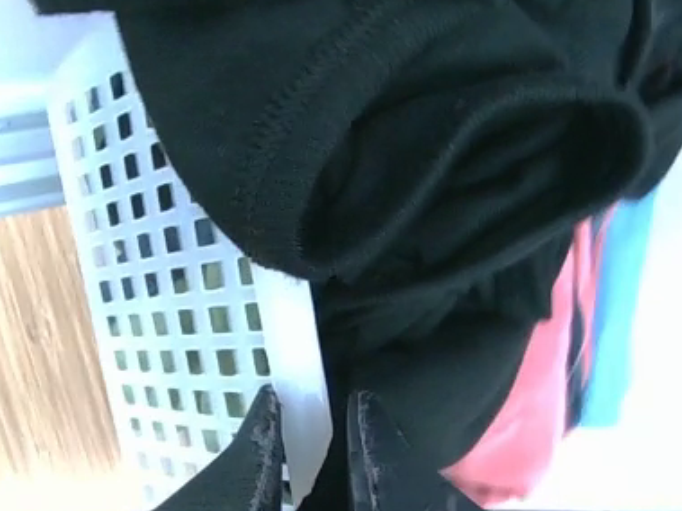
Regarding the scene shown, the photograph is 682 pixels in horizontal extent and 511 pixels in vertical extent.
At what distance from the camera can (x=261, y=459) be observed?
0.103m

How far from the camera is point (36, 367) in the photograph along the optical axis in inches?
13.52

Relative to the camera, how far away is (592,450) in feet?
1.684

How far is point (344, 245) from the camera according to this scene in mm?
122

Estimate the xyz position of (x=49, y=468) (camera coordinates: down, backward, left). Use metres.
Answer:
(0.106, -0.341, 0.145)

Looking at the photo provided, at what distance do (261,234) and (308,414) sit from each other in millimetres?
39

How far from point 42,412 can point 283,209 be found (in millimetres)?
282

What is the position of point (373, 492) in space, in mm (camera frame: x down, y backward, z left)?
(31, -91, -4)

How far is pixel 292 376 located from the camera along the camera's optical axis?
0.134m

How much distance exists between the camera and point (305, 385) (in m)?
0.133

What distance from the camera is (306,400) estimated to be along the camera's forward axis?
0.438 feet

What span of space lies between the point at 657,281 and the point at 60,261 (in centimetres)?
37.5

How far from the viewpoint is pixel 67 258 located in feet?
1.168

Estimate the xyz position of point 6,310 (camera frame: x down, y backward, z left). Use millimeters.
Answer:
(27, -340, 163)

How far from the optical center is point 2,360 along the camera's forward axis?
1.105 feet
